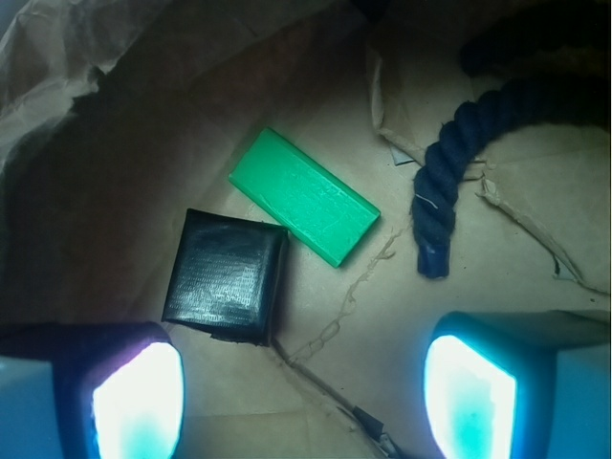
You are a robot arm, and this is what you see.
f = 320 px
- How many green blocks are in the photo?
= There is one green block.
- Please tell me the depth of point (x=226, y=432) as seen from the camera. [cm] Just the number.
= 13.5
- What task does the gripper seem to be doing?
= Picking up a block
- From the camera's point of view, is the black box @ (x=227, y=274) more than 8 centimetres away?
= Yes
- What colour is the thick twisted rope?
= Dark blue
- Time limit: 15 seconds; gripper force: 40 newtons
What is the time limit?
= 15 seconds
